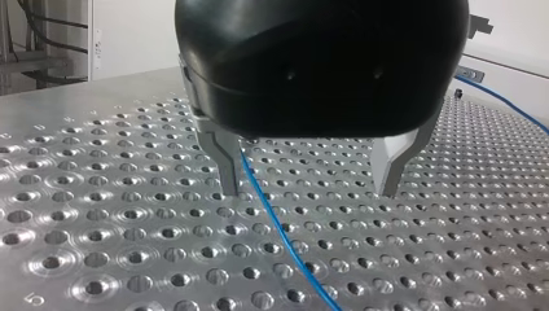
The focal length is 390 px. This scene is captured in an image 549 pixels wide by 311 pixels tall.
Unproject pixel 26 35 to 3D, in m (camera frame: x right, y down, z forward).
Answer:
(-1.130, -0.592, 1.761)

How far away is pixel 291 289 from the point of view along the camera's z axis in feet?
0.517

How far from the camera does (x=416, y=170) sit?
0.302m

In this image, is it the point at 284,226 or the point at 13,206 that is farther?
the point at 284,226

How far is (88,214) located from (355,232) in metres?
0.127

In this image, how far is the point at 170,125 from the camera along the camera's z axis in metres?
0.272

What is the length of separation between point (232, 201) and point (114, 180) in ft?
0.195

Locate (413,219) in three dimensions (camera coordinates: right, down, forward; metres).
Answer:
(0.080, 0.031, 0.233)

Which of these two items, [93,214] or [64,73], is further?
[64,73]

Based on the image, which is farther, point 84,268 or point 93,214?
point 93,214

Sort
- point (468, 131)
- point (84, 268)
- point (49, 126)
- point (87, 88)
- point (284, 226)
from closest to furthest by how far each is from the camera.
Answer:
point (84, 268) → point (284, 226) → point (49, 126) → point (87, 88) → point (468, 131)

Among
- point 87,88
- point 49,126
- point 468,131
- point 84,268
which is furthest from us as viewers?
point 468,131

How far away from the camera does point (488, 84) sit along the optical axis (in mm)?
1035

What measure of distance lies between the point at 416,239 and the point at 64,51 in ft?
6.771

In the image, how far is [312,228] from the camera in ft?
0.665

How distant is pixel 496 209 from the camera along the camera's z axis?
0.272 metres

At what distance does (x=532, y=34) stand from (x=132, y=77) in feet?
3.478

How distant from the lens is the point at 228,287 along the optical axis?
5.94 inches

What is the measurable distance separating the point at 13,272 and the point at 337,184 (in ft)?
0.577

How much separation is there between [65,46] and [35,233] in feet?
6.560

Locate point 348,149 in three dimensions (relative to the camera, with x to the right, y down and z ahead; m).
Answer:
(0.055, -0.014, 0.309)

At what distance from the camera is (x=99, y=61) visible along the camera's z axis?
1.557m

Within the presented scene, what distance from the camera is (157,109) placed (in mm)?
291
